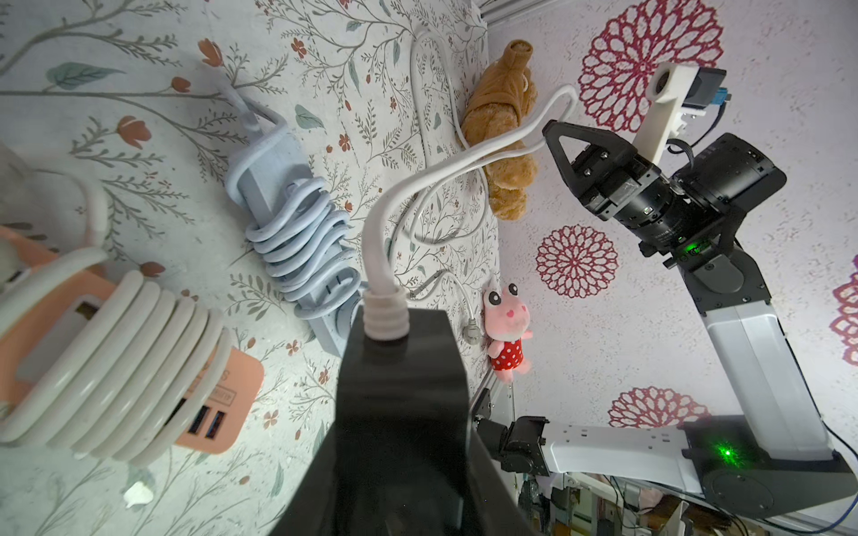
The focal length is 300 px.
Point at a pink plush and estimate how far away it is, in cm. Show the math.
Location: (507, 315)
Edges: (504, 289), (513, 370)
Apparent size = √((513 - 504)² + (370 - 289)²) = 81 px
Actual size ≈ 17.8 cm
Depth = focal length · actual size / apparent size = 300 · 17.8 / 81 = 65.9 cm
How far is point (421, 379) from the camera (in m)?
0.072
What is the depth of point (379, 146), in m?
0.322
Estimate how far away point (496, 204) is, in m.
0.582
